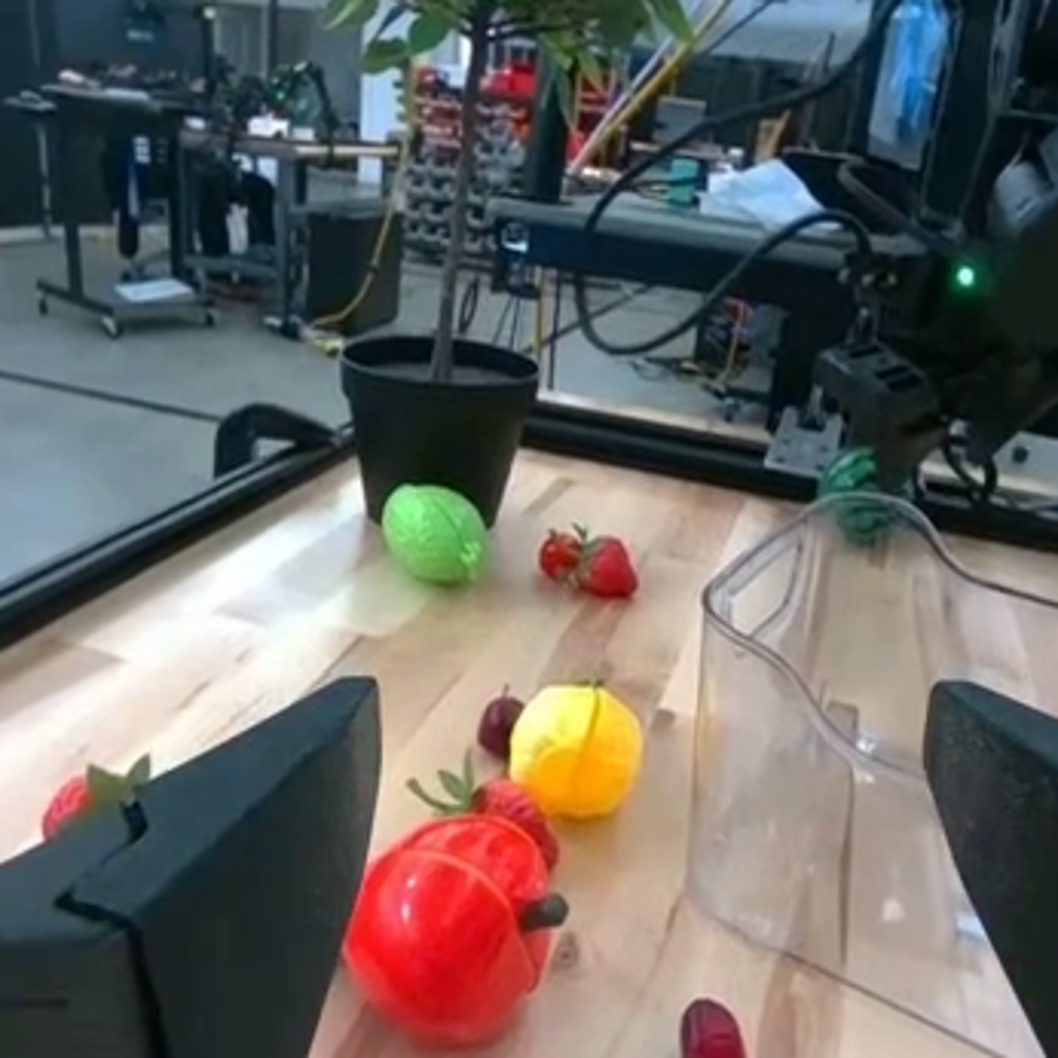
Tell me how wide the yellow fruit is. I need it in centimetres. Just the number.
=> 4.8
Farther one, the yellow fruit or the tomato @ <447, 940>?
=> yellow fruit
